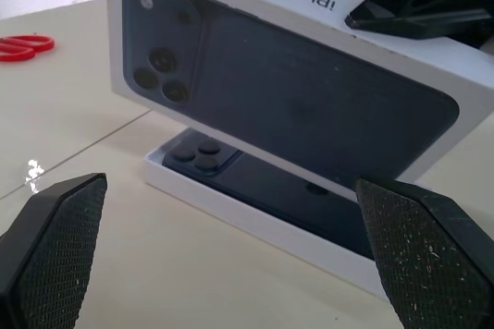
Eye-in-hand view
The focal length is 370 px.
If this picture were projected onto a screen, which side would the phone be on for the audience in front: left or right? Right.
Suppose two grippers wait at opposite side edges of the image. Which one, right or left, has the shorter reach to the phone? Right.
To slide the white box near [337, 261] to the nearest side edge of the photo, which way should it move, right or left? Right.
